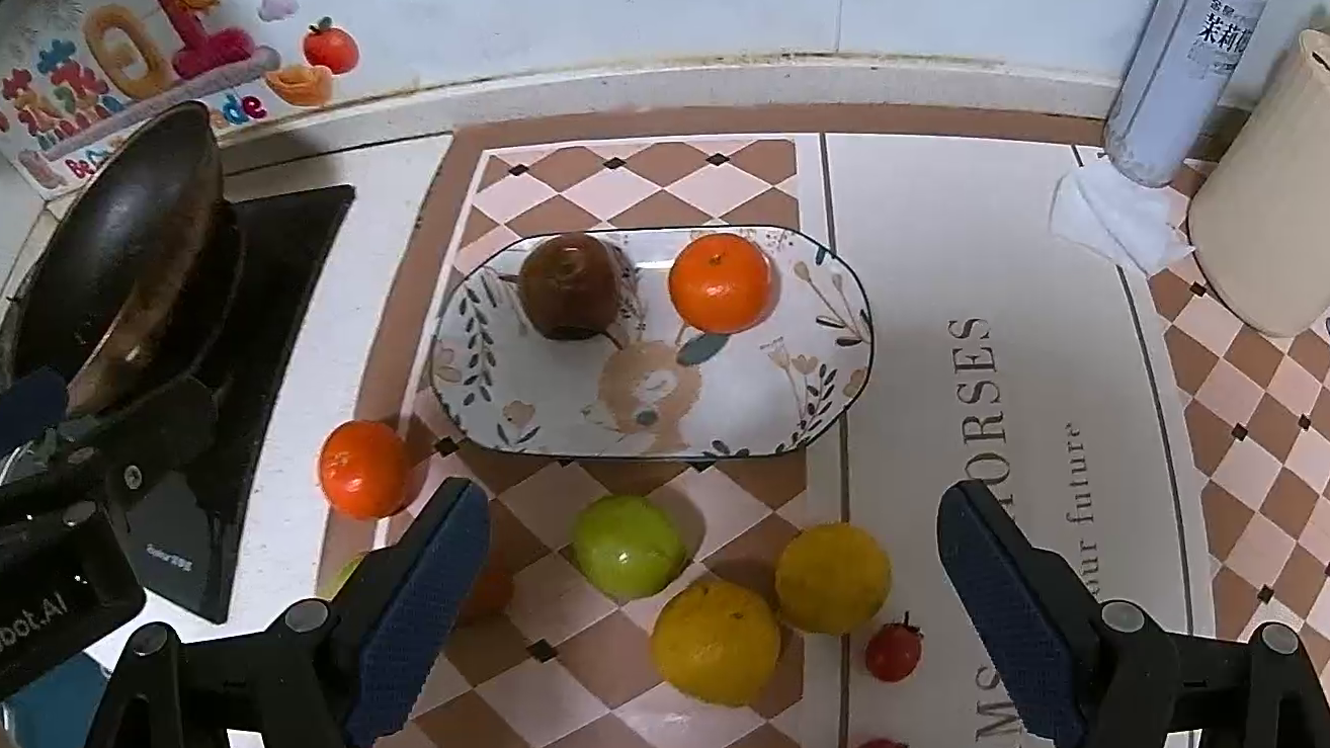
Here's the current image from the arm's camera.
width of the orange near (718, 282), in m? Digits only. 0.060
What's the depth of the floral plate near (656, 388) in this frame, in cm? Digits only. 37.6
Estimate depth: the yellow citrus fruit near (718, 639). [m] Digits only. 0.255
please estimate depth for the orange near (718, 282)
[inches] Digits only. 14.1
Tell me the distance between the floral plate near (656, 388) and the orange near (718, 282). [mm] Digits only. 75
